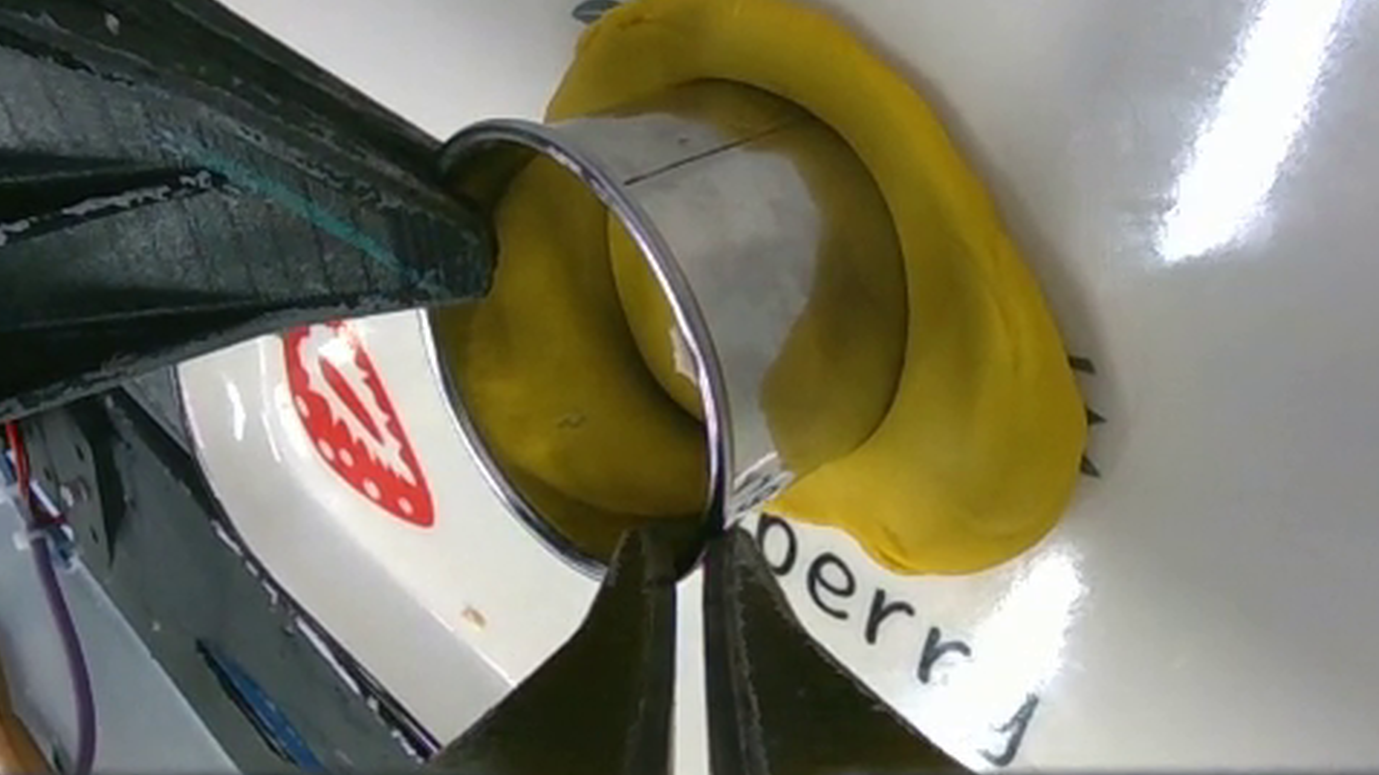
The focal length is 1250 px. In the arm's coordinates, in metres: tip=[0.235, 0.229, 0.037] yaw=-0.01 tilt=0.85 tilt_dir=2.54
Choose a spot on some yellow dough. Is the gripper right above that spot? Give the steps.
Yellow dough: at (949, 490)
Where the gripper would land: (838, 472)
Error right in the picture ≈ 0.017 m
Error up in the picture ≈ 0.004 m
Picture right, in the arm's axes = (cos(yaw), sin(yaw)) = (cos(-0.01), sin(-0.01)) = (1.000, -0.010)
Picture up, in the arm's axes = (-sin(yaw), cos(yaw)) = (0.010, 1.000)
Move = error right · picture right + error up · picture up = 0.017 · (1.000, -0.010) + 0.004 · (0.010, 1.000) = (0.017, 0.004) m
Target = tip + move = (0.235, 0.229) + (0.017, 0.004) = (0.252, 0.233) m
Length of the move = √(0.017² + 0.004²) = 0.017 m
Lined up (within 0.02 m)? 0.017 < 0.02, so yes
